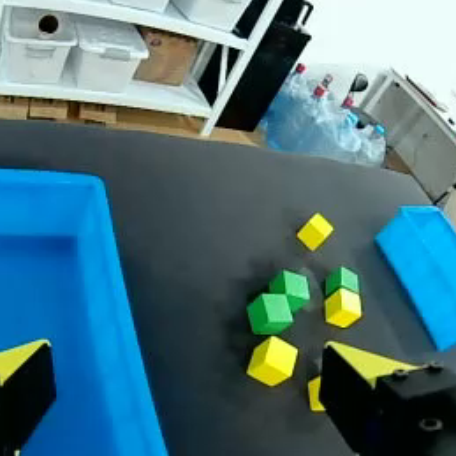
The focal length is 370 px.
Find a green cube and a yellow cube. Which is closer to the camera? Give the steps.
Green cube: pixel (268, 314), depth: about 32.8 cm
Yellow cube: pixel (272, 358), depth: about 29.5 cm
Depths: 29.5 < 32.8
Closer: yellow cube
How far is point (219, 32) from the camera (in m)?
1.468
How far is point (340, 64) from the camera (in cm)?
223.4
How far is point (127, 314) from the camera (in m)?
0.230
